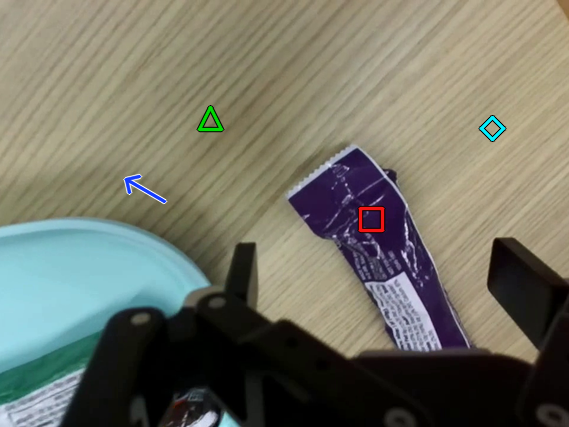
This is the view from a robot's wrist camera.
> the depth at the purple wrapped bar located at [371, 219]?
7.9 inches
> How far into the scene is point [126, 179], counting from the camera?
7.5 inches
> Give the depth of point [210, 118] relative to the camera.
7.4 inches
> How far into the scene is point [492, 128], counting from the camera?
8.2 inches
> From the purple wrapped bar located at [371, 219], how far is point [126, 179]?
4.4 inches
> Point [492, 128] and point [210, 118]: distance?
5.3 inches
